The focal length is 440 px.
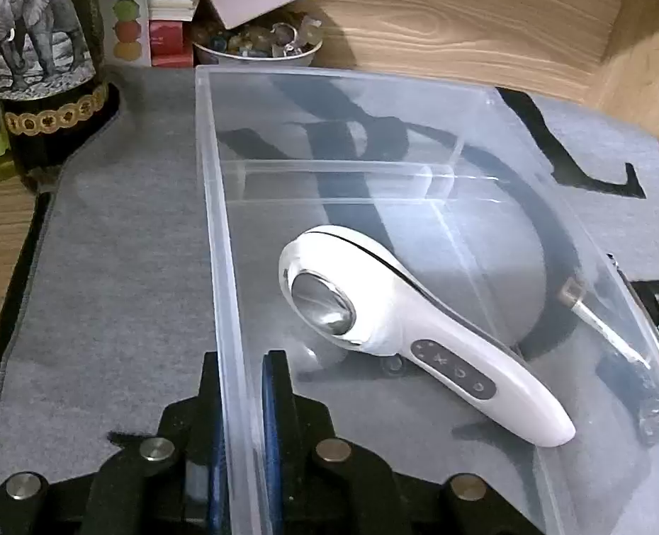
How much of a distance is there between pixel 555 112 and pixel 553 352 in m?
0.31

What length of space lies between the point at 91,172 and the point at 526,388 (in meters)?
0.24

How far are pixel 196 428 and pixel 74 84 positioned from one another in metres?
0.19

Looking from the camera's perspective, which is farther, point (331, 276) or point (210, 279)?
point (210, 279)

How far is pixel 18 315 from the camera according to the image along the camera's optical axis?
0.16 metres

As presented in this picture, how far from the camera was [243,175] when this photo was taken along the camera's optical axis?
22.7 cm

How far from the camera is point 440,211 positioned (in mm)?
268

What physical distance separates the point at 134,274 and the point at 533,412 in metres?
0.19

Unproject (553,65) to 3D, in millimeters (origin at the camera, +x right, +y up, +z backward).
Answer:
(296, 246, -456)

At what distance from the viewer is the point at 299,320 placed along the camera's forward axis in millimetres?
196

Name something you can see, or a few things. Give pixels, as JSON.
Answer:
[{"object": "clear plastic bin", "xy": [462, 131]}]

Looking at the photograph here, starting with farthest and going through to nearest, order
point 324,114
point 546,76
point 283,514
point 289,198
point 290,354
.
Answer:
point 546,76
point 289,198
point 324,114
point 290,354
point 283,514

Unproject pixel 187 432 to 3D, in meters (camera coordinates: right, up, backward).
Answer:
(-0.028, -0.035, -0.082)

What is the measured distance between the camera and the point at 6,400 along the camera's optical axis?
137 millimetres

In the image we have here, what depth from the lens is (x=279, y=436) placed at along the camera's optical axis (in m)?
0.08

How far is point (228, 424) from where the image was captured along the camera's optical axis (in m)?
0.09

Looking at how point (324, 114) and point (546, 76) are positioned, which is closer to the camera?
point (324, 114)

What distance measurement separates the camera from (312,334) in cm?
19.3
